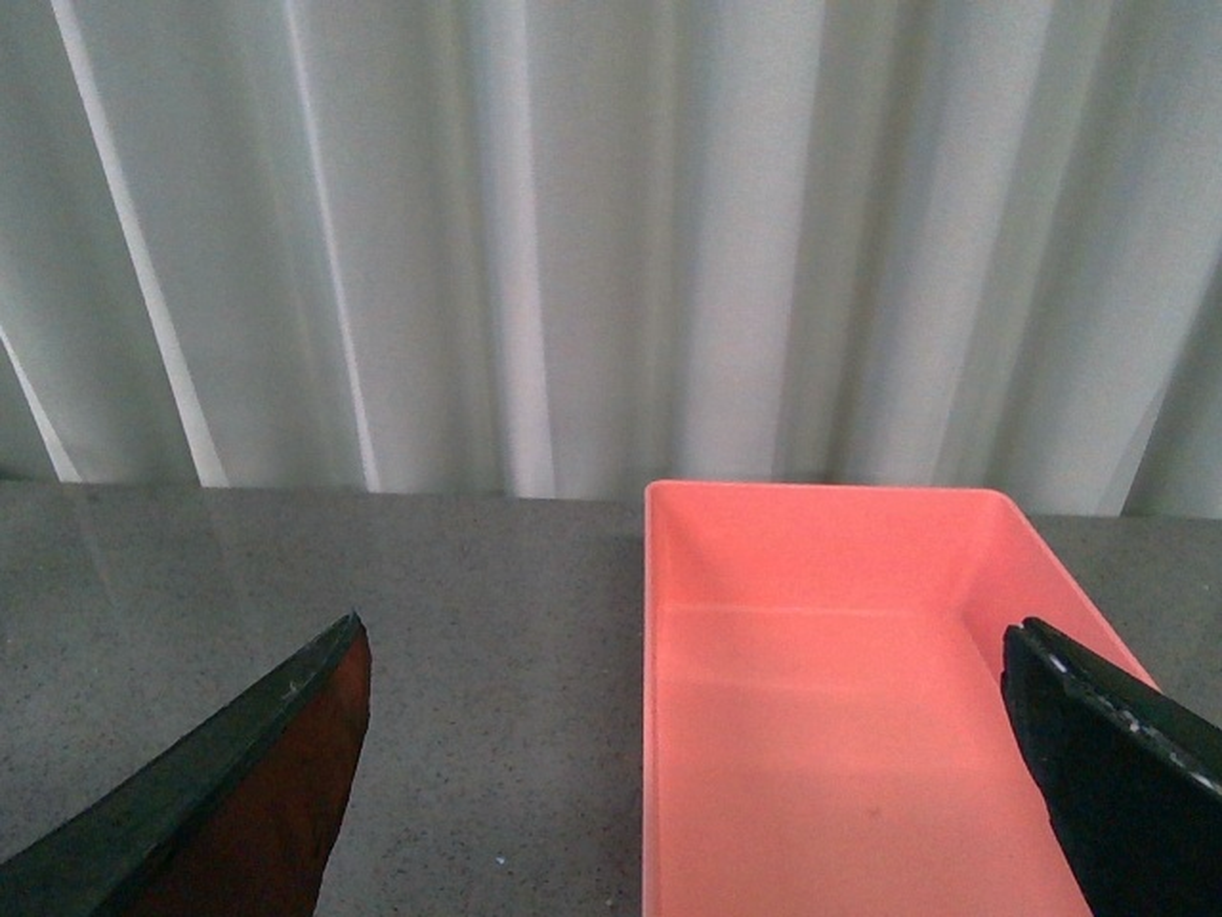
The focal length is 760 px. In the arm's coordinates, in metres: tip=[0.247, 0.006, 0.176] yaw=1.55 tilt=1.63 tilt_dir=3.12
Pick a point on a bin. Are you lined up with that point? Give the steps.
Bin: at (841, 726)
Where the gripper would land if lowered vertically: below the picture
Error right in the picture ≈ 0.126 m
Error up in the picture ≈ 0.264 m
Picture right, in the arm's axes = (cos(yaw), sin(yaw)) = (cos(1.55), sin(1.55)) = (0.021, 1.000)
Picture up, in the arm's axes = (-sin(yaw), cos(yaw)) = (-1.000, 0.021)
Move = error right × picture right + error up × picture up = 0.126 × (0.021, 1.000) + 0.264 × (-1.000, 0.021) = (-0.261, 0.132) m
Goal = tip + move = (0.247, 0.006) + (-0.261, 0.132) = (-0.014, 0.138) m
Distance to move = √((-0.261)² + 0.132²) = 0.292 m
Lined up (within 0.02 m)? 0.292 ≥ 0.02, so no
